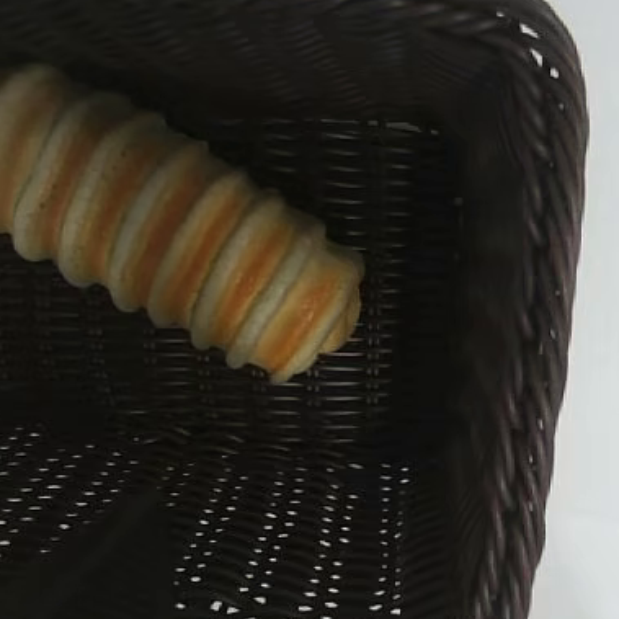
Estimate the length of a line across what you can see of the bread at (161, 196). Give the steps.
Real size ≈ 5.4 cm
Endpoints: (111, 293), (191, 141)
Size in the image = sqrt((191 - 111)^2 + (293 - 141)^2) = 172 px
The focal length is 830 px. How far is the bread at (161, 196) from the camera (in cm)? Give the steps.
Depth = focal length * real size / size in the image = 830 * 5.4 / 172 = 26.1 cm
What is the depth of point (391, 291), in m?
0.298
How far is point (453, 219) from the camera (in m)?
0.294
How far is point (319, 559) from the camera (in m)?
0.264
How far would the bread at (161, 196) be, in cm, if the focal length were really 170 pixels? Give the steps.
Depth = focal length * real size / size in the image = 170 * 5.4 / 172 = 5.3 cm
